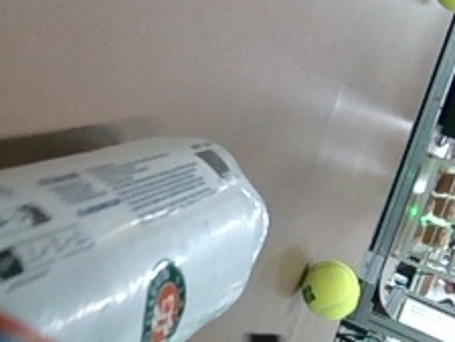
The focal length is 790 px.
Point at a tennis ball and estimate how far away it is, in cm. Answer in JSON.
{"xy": [332, 286], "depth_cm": 90.4}
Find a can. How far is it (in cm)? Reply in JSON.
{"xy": [39, 284], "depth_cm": 18.1}
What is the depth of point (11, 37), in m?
0.24
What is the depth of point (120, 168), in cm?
24.8
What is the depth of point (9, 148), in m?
0.26
